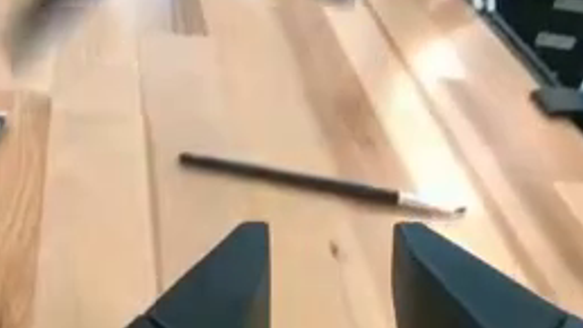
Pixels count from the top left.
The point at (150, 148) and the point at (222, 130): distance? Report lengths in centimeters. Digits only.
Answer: 4
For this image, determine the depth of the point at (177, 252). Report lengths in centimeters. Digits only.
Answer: 29
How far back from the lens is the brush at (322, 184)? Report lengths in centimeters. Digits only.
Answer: 35
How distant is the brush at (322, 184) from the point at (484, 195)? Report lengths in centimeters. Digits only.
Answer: 9
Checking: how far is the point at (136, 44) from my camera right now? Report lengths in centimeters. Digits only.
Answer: 41
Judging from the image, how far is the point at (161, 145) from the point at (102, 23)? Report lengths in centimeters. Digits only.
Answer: 11
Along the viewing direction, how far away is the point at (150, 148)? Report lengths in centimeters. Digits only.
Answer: 34
